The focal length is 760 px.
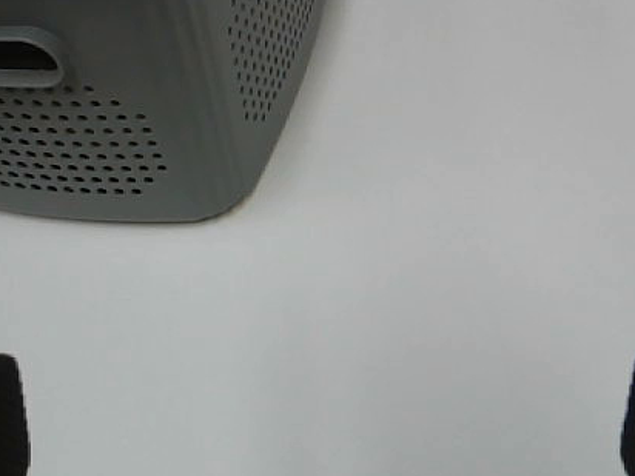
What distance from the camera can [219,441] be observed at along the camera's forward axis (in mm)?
381

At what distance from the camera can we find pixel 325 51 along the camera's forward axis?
0.555 m

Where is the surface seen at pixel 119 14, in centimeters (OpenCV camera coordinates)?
(-8.6, -9.7, 32.9)

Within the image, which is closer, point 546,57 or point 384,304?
point 384,304

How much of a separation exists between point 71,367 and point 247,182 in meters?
0.143

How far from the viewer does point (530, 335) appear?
15.74 inches

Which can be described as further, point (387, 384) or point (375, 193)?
point (375, 193)

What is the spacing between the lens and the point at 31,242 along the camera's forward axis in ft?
1.537

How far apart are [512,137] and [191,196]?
20.8cm

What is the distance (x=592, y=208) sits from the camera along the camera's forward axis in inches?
17.55

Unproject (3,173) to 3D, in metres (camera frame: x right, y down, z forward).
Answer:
(-0.178, -0.037, 0.436)

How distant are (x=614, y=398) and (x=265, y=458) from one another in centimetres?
17.2

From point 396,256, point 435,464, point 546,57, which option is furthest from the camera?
point 546,57

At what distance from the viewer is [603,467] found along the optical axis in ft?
1.169

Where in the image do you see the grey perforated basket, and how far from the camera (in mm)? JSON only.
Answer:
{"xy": [145, 100], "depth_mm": 374}

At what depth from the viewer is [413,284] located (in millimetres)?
426

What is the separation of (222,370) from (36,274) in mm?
135

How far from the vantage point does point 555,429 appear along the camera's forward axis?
0.369 meters
